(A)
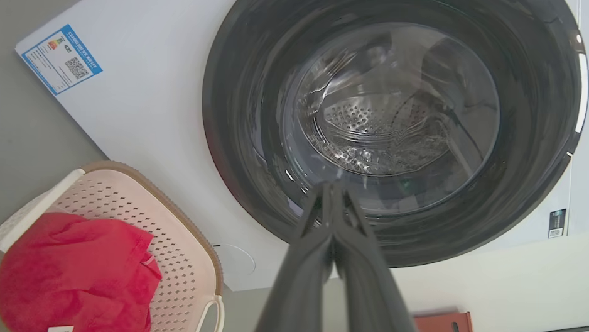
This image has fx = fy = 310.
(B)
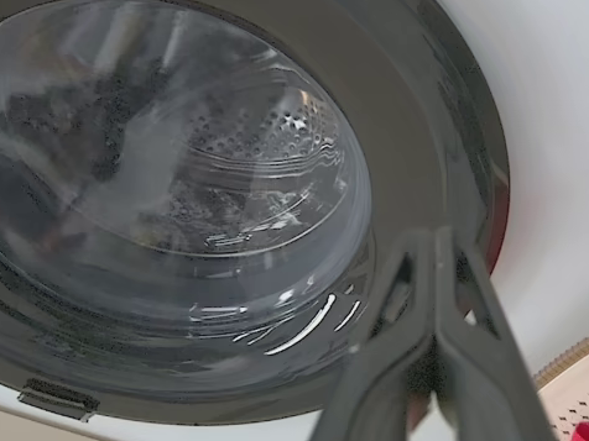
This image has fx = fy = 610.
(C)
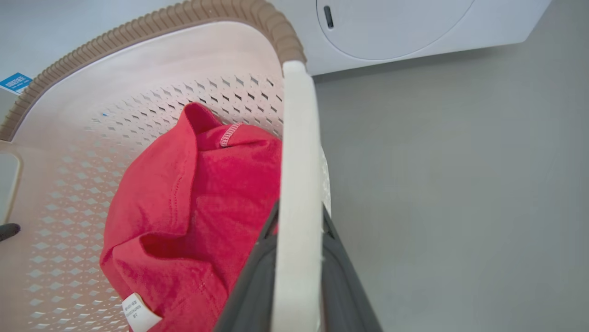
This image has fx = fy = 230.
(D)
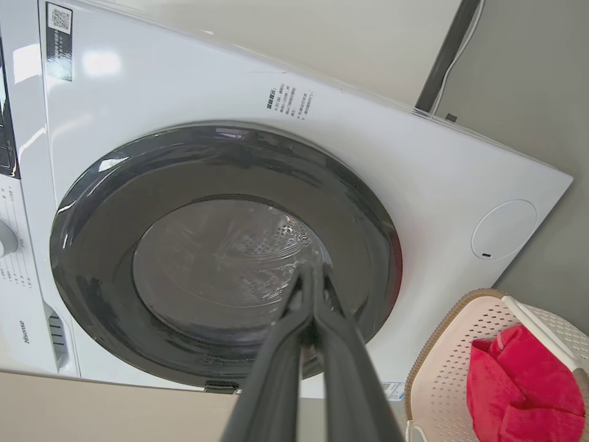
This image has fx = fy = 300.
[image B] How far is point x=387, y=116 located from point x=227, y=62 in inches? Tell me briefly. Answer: Close to 4.9 in.
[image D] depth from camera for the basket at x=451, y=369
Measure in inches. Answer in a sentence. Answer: It's 18.6 in away.
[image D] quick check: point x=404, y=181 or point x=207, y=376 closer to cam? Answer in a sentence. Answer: That would be point x=404, y=181.
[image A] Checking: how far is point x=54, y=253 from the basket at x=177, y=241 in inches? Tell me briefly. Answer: About 6.1 in, straight-line.
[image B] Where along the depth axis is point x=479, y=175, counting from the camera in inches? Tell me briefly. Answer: Approximately 14.8 in.
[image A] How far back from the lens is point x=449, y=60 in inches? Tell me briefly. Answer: Looks like 13.3 in.
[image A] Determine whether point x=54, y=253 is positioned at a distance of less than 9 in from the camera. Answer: no
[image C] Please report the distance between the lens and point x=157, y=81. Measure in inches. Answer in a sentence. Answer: It's roughly 6.3 in from the lens.
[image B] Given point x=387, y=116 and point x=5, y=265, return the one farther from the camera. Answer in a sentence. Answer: Point x=5, y=265 is more distant.
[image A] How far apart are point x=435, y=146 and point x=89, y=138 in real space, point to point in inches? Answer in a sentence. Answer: That's roughly 21.4 in.
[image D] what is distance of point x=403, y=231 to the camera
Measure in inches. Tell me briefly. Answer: Looks like 16.2 in.
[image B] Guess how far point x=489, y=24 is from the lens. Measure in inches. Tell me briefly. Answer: Close to 13.5 in.
